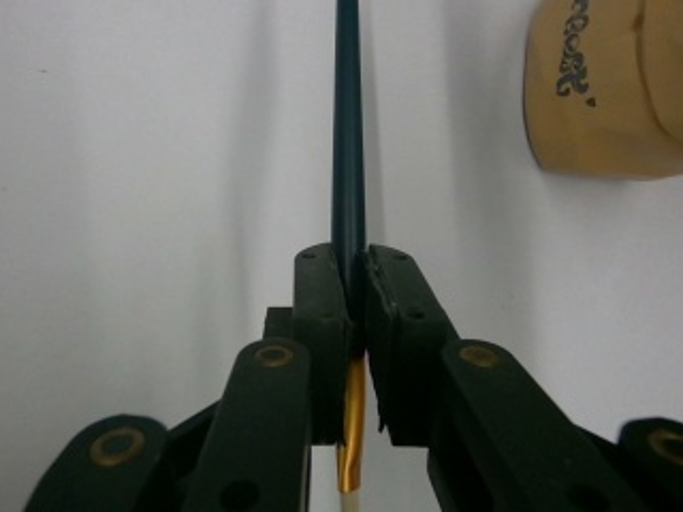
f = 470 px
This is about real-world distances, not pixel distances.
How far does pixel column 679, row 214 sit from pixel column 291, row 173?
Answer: ~16.6 cm
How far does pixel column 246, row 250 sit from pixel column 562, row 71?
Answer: ~12.5 cm
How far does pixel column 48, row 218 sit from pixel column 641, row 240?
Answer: ~23.2 cm
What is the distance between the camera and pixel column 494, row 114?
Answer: ~18.7 cm
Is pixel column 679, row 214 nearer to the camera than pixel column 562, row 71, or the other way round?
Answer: pixel column 562, row 71
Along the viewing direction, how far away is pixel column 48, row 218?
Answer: ~15.3 cm
